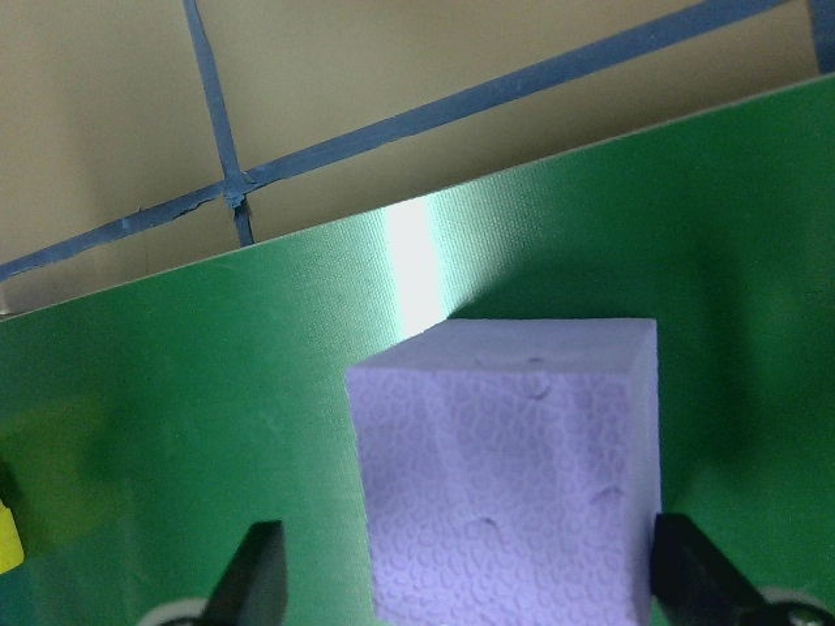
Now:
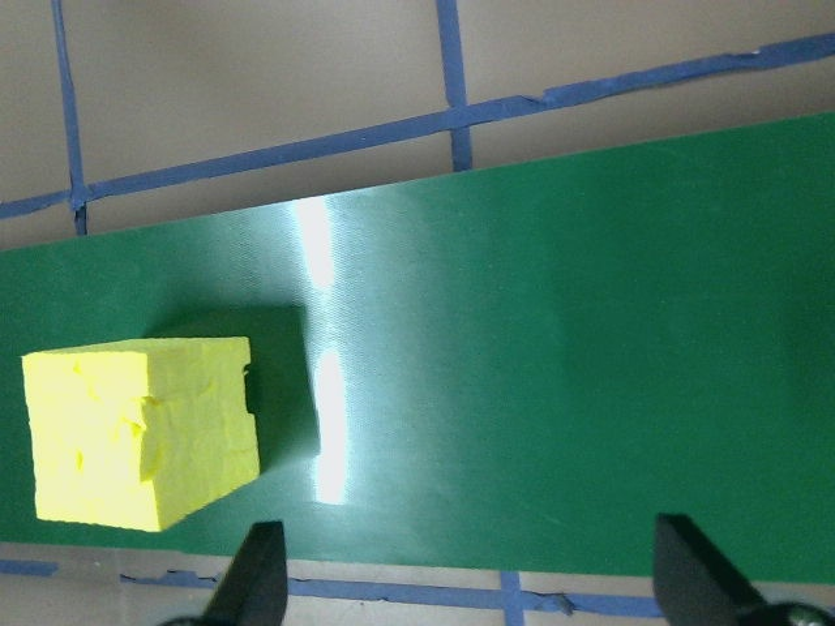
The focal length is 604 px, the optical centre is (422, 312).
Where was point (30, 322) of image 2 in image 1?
[224, 361]
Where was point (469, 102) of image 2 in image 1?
out of view
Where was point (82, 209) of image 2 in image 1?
[243, 203]
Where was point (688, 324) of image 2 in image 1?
out of view
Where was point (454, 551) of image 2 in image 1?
out of view
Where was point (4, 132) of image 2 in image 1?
[130, 123]
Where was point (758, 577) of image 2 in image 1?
out of view
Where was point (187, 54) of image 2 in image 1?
out of view
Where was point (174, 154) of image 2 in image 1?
[358, 111]
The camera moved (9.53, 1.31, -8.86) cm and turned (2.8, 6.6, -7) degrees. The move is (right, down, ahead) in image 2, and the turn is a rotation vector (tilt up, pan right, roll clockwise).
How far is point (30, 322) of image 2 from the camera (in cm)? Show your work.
Match in image 1: (224, 361)
Lens distortion: small
Without the rotation = (224, 361) rotated by (-2.8, -6.6, 7) degrees = (136, 364)
Parallax in x = 136 - 30 = 106 px
Pixels from centre = 136 - 422 = -286 px
Depth = (focal length * move right - pixels from centre * move ahead) / parallax = (604 * 9.53 - (-286) * (-8.86)) / 106 = (5756.12 - 2533.96) / 106 = 3222.16 / 106 = 30.4 cm
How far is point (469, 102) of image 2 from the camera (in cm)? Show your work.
Match in image 1: out of view, so can't triangulate
Estimated depth ~ 29.0 cm
